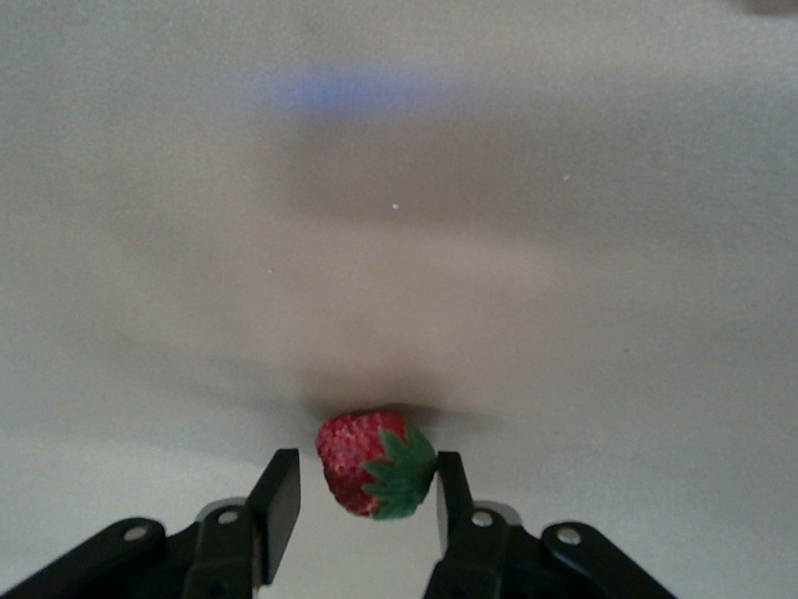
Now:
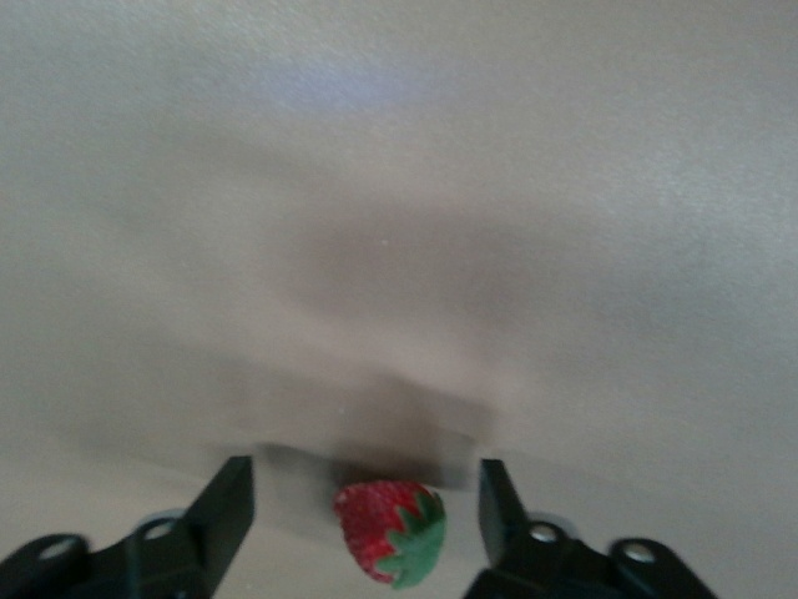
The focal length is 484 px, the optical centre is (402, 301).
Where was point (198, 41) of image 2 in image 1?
out of view
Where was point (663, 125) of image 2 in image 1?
out of view
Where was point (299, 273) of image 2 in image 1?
out of view
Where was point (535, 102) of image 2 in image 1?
out of view
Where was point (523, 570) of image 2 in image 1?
on the gripper
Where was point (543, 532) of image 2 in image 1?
on the gripper
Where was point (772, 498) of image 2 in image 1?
out of view
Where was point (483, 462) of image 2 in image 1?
on the gripper
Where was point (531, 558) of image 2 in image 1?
on the gripper
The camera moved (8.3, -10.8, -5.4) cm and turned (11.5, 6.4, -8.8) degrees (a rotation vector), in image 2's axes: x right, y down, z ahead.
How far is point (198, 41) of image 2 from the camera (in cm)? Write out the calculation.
Same point in image 1: out of view, so can't triangulate
Depth ≈ 12.2 cm
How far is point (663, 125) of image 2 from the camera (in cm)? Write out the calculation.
Same point in image 1: out of view, so can't triangulate
Depth ≈ 12.5 cm
